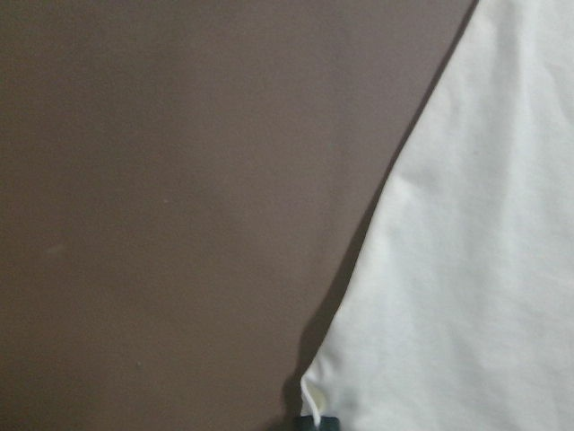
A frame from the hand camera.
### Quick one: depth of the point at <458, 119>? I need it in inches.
Somewhere near 6.3 in.

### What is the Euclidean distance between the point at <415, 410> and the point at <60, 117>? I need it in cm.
I get 17.2 cm.

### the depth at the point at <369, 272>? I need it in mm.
Close to 158 mm.

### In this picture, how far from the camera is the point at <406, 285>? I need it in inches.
6.2 in.

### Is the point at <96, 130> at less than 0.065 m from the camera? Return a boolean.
false

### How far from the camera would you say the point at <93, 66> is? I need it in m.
0.153 m.

